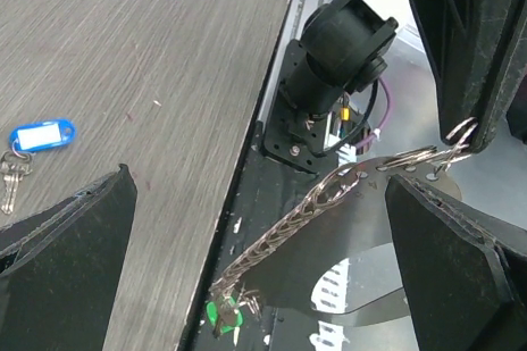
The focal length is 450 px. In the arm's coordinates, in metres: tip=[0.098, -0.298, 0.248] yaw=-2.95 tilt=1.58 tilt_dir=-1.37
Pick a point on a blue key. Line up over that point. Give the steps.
Blue key: pixel (28, 139)
Where the gripper would land: (126, 350)
Error right in the picture ≈ -0.108 m
Error up in the picture ≈ 0.140 m
Picture right, in the arm's axes = (cos(yaw), sin(yaw)) = (cos(-2.95), sin(-2.95)) = (-0.982, -0.190)
Picture up, in the arm's axes = (-sin(yaw), cos(yaw)) = (0.190, -0.982)
Move = error right × picture right + error up × picture up = -0.108 × (-0.982, -0.190) + 0.140 × (0.190, -0.982) = (0.133, -0.117) m
Target = tip + move = (0.098, -0.298) + (0.133, -0.117) = (0.231, -0.415) m
Distance to move = √(0.133² + (-0.117)²) = 0.177 m
Already lined up (within 0.02 m)? 0.177 ≥ 0.02, so no
